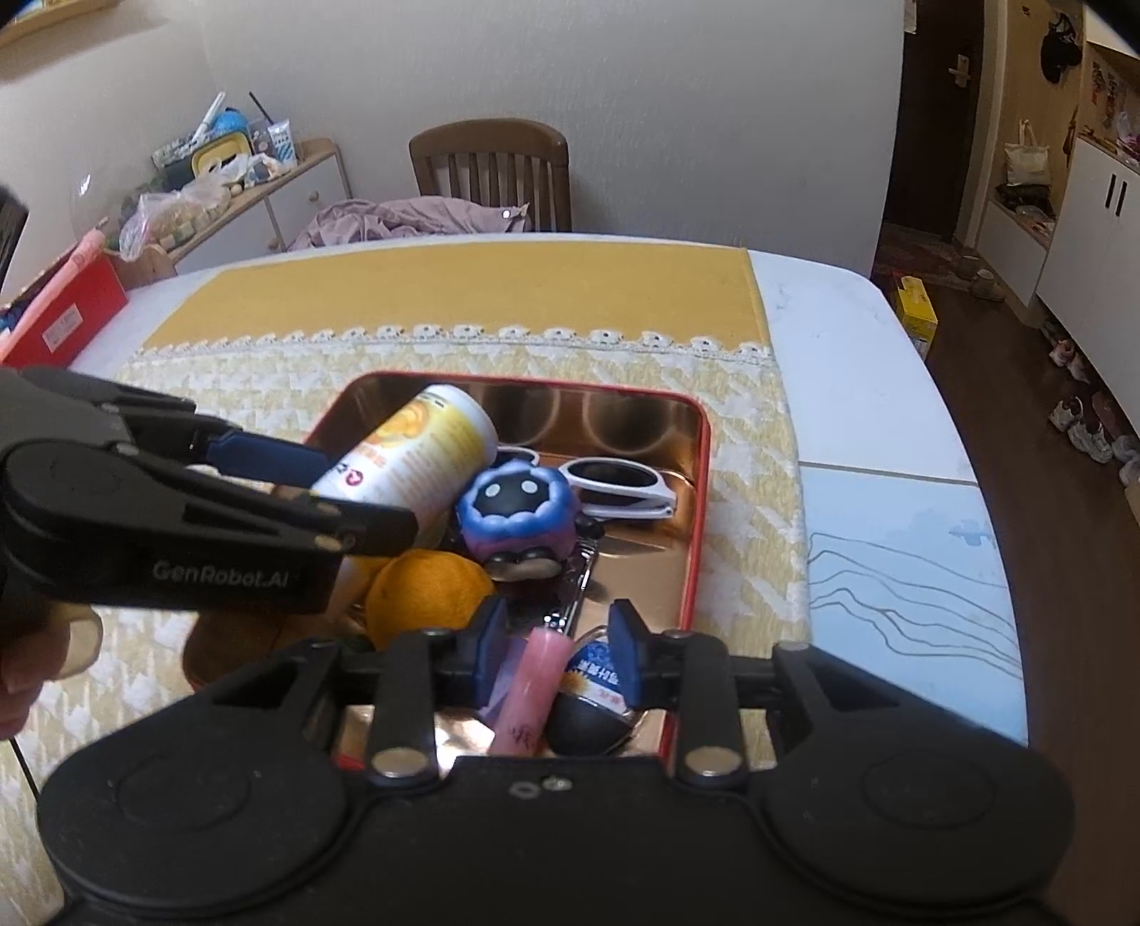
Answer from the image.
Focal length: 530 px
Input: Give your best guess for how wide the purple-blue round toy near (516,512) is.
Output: Approx. 4.7 centimetres
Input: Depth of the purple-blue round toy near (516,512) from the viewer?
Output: Approx. 20.7 centimetres
